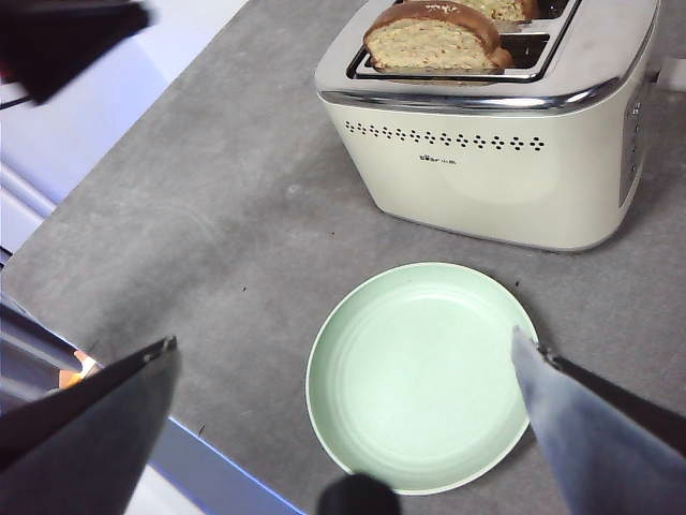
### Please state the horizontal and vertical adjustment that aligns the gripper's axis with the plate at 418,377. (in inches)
Right 2.3 in, down 7.0 in

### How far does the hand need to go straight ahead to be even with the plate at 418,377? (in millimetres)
240 mm

